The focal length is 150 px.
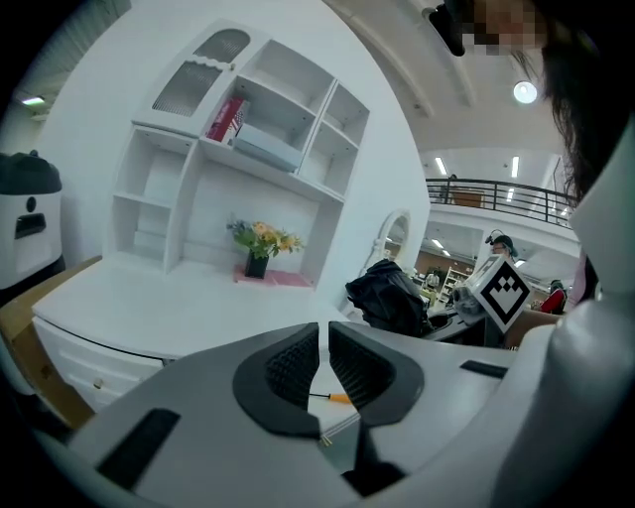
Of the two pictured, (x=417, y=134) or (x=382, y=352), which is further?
(x=417, y=134)

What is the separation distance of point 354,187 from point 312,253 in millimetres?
606

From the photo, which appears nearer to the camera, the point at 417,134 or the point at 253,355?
the point at 253,355

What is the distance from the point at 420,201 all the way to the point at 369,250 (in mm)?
1197

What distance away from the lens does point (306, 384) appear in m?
0.082

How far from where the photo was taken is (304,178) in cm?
61.2

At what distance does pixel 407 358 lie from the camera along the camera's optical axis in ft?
0.183

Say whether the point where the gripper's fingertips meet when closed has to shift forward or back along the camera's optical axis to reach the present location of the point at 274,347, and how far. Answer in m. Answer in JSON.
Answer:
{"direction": "back", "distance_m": 0.040}

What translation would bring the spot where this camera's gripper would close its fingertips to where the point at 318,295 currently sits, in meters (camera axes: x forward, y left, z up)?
(0.669, 0.011, -0.179)

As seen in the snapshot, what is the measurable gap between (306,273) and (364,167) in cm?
92.3

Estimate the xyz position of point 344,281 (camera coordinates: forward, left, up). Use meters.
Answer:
(1.289, -0.222, -0.261)

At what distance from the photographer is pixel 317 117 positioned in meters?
0.550

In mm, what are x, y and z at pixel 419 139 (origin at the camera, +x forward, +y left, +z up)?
(3705, -3287, 3713)

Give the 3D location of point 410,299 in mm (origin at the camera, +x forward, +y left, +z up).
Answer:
(175, -120, -63)

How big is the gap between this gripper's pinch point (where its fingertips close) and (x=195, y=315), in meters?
0.415

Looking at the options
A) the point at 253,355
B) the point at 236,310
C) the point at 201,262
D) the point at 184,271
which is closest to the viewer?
the point at 253,355

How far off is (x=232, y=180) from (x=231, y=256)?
0.389 metres

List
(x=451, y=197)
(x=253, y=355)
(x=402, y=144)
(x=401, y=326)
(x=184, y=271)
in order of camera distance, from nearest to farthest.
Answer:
(x=253, y=355) → (x=401, y=326) → (x=184, y=271) → (x=402, y=144) → (x=451, y=197)

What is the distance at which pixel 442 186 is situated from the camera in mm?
3545

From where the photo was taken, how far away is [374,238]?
1.363 m

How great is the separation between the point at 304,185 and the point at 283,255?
43.4 centimetres

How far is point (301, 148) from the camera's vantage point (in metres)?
0.584

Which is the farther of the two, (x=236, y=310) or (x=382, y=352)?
(x=236, y=310)

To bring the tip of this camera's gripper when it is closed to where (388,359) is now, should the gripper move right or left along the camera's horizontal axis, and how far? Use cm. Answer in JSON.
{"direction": "right", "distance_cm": 2.4}

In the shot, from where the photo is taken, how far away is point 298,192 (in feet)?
2.715

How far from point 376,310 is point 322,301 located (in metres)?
0.553

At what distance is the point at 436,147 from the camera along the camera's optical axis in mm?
3616
